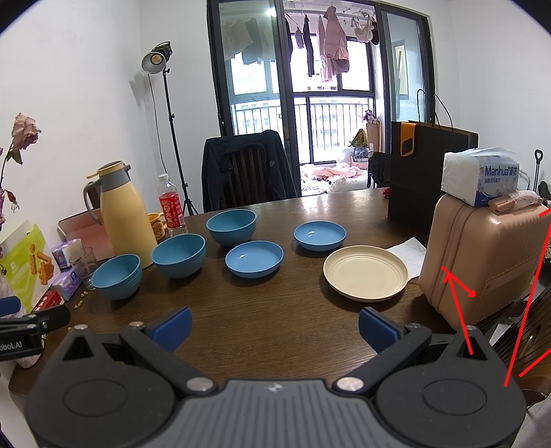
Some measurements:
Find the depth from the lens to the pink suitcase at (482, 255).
28.3 cm

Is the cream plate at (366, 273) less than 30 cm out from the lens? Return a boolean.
False

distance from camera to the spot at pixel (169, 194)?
72.0 cm

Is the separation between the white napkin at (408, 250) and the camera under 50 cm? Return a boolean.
False

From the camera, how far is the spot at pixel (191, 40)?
153.2 cm

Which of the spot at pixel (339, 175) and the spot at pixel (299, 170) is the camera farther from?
The spot at pixel (339, 175)

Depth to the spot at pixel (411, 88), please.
258.6 cm

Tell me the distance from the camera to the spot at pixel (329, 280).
56.8 cm

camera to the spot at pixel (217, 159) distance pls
146.9 cm

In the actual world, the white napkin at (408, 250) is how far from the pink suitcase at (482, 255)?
39.0 cm

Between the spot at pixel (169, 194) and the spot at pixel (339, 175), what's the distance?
305.1 cm

